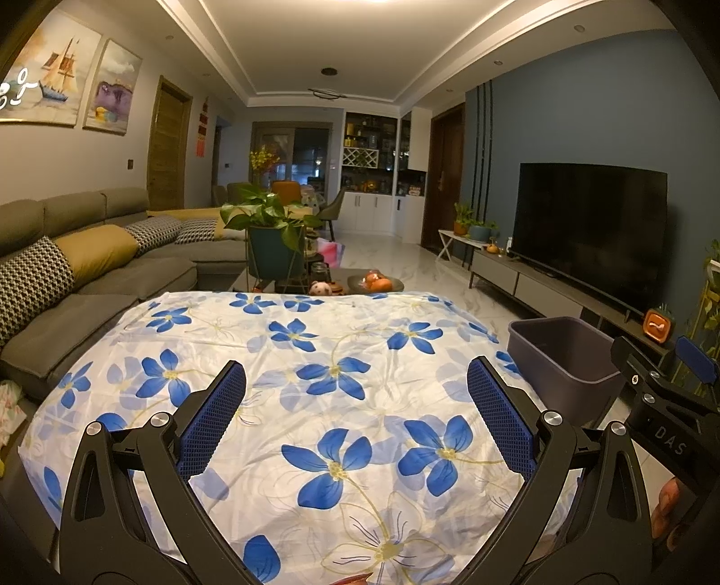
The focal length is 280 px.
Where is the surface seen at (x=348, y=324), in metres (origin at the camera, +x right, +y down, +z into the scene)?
(-0.017, 0.068, 0.507)

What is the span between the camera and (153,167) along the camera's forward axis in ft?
7.071

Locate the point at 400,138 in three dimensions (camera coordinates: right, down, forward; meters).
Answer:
(0.809, -2.797, 4.565)

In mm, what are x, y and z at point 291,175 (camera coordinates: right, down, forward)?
(-1240, -2130, 4779)

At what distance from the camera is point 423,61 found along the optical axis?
252.6 centimetres

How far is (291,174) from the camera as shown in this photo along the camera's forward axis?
4764mm

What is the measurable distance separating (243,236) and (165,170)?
1.757 meters

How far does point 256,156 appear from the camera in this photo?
11.066 ft

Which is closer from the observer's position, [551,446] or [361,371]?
[551,446]

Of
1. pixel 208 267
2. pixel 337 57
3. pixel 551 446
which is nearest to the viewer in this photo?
pixel 551 446

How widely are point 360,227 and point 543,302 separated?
13.061 feet

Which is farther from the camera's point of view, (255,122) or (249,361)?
(255,122)

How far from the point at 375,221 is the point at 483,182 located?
2.572 metres

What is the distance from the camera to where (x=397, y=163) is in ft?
15.499

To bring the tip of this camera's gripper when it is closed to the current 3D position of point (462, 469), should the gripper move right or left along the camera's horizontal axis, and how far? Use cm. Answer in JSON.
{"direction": "right", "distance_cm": 10.9}

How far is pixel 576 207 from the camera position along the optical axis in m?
1.427

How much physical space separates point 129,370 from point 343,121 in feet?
17.370

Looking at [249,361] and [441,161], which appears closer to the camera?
[249,361]

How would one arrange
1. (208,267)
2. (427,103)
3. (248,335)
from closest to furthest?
(248,335) < (208,267) < (427,103)

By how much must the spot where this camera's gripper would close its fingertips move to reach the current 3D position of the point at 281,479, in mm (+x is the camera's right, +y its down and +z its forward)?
(-72, 149, 79)

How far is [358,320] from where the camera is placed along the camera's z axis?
527 millimetres

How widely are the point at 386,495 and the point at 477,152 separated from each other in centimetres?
355.5

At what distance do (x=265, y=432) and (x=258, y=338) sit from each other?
19.3cm

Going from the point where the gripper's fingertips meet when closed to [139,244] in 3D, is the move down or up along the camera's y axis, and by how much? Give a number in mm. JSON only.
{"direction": "up", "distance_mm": 331}

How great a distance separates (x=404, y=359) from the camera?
1.292 feet

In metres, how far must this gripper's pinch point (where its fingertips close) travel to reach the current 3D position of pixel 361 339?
0.327

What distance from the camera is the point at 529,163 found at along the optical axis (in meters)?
1.838
